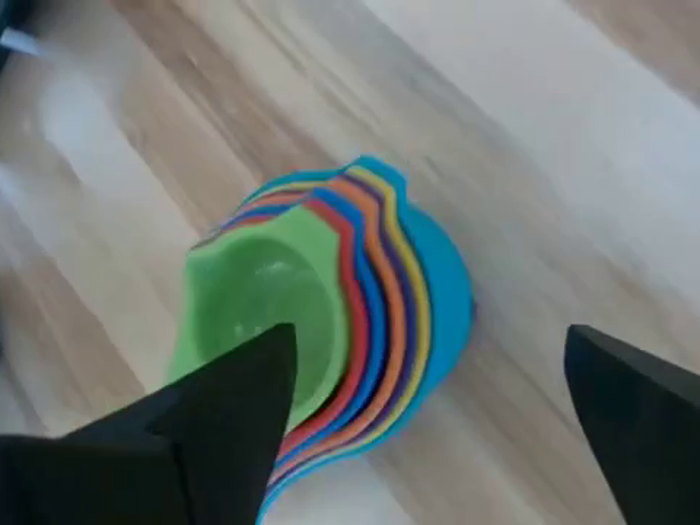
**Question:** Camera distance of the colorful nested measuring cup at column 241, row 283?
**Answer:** I'd say 139 millimetres.

